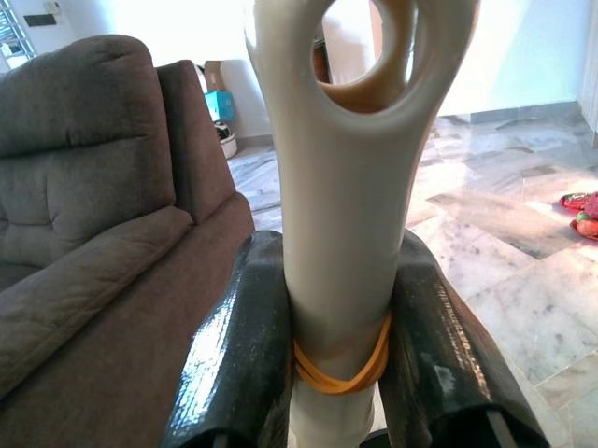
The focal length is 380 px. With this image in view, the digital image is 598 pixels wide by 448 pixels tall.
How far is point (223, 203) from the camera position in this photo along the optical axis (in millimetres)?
1033

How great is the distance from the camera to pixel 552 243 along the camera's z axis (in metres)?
1.284

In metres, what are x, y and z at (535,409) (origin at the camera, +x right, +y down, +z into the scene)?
(0.513, 0.413, 0.836)

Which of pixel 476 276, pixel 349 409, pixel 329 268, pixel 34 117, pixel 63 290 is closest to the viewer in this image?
pixel 329 268

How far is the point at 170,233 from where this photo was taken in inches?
33.95

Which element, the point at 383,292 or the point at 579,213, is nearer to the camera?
the point at 383,292

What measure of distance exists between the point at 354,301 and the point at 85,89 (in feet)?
3.071

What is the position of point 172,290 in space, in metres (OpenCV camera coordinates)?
(-0.295, 0.156, 0.860)

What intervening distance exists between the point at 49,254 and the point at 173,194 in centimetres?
37.0

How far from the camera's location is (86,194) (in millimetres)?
864

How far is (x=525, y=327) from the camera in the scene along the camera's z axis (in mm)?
1019

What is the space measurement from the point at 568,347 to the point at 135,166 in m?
1.119

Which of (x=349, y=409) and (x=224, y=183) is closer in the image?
(x=349, y=409)

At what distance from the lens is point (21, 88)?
0.880m

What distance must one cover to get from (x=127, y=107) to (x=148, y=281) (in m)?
0.379

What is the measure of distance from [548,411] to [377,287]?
3.312 ft

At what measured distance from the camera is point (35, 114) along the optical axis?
877 millimetres

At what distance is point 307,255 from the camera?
0.198 feet

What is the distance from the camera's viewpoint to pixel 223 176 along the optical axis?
1.028 meters

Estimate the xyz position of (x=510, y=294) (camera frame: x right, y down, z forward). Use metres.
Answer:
(0.618, 0.216, 1.129)

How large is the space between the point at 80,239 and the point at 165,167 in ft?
0.870

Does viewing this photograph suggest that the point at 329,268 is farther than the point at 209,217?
No

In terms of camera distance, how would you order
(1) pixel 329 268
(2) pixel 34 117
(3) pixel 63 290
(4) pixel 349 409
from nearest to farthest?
1. (1) pixel 329 268
2. (4) pixel 349 409
3. (3) pixel 63 290
4. (2) pixel 34 117
